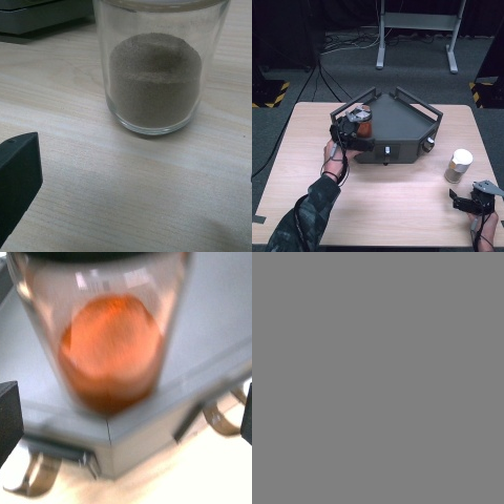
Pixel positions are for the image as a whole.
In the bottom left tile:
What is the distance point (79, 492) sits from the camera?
237 mm

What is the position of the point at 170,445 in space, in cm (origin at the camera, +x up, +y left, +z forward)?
(-7.8, -5.1, 26.5)

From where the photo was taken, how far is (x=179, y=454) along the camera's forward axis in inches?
10.29

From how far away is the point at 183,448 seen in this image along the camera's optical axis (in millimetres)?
265

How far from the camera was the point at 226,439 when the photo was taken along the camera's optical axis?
272 mm

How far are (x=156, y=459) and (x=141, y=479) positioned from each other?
1.07 inches

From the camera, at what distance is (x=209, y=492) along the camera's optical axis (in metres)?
0.24

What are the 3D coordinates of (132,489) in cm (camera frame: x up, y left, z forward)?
(-11.8, -0.7, 24.1)

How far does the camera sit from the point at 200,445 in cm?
26.7

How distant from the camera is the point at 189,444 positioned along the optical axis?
10.52 inches

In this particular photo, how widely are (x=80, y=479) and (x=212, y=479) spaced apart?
0.14m

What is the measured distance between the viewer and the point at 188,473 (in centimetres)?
25.2

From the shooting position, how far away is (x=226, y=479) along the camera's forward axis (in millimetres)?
250

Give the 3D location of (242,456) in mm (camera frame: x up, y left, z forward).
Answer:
(-88, -130, 263)
